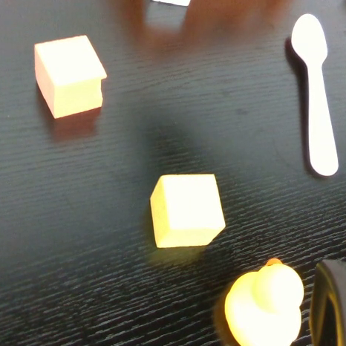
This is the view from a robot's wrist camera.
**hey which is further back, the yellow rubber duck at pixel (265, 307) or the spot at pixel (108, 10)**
Between the yellow rubber duck at pixel (265, 307) and the spot at pixel (108, 10), the object deeper in the scene is the spot at pixel (108, 10).

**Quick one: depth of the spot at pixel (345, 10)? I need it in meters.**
Seen from the camera, the spot at pixel (345, 10) lies at a depth of 0.488m.

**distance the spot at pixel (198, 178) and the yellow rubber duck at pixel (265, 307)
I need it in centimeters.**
The distance separating the spot at pixel (198, 178) and the yellow rubber duck at pixel (265, 307) is roughly 8.8cm.

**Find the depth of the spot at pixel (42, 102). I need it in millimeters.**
The distance from the camera to the spot at pixel (42, 102) is 334mm.

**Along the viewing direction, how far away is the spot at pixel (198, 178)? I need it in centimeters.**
The range from the camera to the spot at pixel (198, 178) is 28.6cm.

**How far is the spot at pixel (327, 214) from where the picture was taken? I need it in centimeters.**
The camera is separated from the spot at pixel (327, 214) by 34.8cm.

